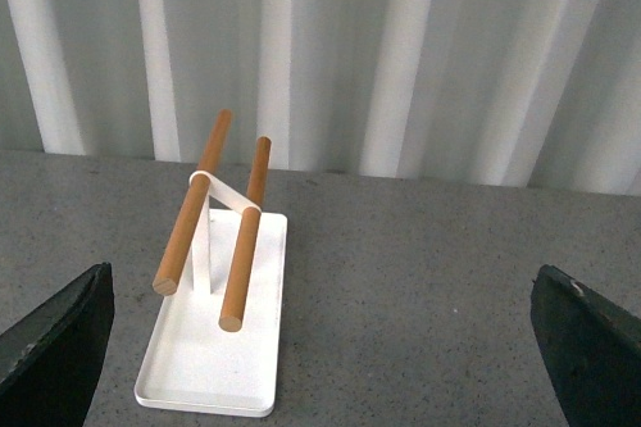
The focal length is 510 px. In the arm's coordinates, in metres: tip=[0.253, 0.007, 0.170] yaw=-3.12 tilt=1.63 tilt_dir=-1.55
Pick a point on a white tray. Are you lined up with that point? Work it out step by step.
White tray: at (199, 368)
Spot straight below the gripper: below the image
Offset right in the image: about -0.059 m
Offset up in the image: about 0.222 m
Image right, in the arm's axes = (cos(yaw), sin(yaw)) = (cos(-3.12), sin(-3.12)) = (-1.000, -0.022)
Image up, in the arm's axes = (-sin(yaw), cos(yaw)) = (0.022, -1.000)
Move = offset right * image right + offset up * image up = -0.059 * (-1.000, -0.022) + 0.222 * (0.022, -1.000) = (0.064, -0.221) m
New position = tip + move = (0.253, 0.007) + (0.064, -0.221) = (0.317, -0.214) m
Length of the move = sqrt(0.064^2 + (-0.221)^2) = 0.230 m
Lined up (within 0.02 m)? 0.230 >= 0.02, so no
